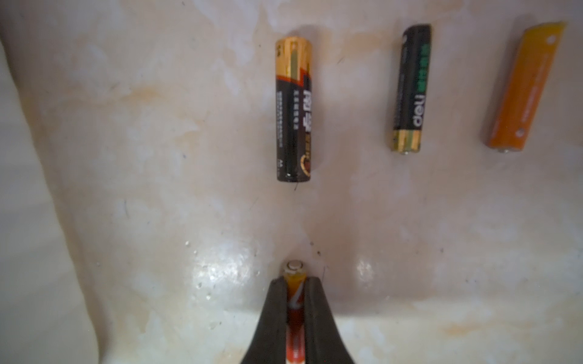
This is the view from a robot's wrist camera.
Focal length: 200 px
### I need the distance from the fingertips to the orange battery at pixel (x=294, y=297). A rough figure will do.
1cm

